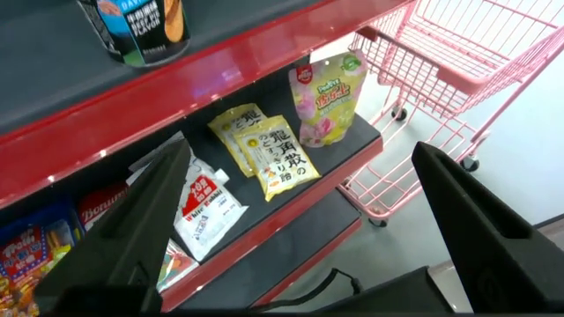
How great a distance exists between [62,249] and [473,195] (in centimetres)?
64.2

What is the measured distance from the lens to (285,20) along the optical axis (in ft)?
0.824

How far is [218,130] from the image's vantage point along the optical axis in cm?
68.9

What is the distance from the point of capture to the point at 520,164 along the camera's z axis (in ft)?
3.950

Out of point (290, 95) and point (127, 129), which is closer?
point (127, 129)

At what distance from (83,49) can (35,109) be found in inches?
2.52

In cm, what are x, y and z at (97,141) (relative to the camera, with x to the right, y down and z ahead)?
(-12.8, -1.6, 20.0)

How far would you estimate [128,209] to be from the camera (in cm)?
8.8

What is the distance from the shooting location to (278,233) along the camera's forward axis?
3.211 feet

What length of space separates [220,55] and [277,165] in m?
0.406

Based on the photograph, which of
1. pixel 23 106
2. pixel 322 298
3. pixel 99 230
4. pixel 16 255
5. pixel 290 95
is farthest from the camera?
pixel 322 298

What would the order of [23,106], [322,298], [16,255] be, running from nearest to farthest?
[23,106] → [16,255] → [322,298]

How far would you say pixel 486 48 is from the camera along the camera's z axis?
779 millimetres

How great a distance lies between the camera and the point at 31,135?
0.179 metres

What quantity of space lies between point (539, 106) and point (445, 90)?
1.249 m

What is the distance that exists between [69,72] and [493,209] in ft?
0.847

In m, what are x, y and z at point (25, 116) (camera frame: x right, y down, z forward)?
(-0.161, -0.030, 0.181)

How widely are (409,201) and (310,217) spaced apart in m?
0.432

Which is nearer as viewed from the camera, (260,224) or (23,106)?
(23,106)

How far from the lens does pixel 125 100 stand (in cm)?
20.1

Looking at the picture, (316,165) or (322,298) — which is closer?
(316,165)

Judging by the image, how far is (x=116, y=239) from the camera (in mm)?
78

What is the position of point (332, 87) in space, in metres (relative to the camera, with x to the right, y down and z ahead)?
(0.104, -0.157, 0.587)
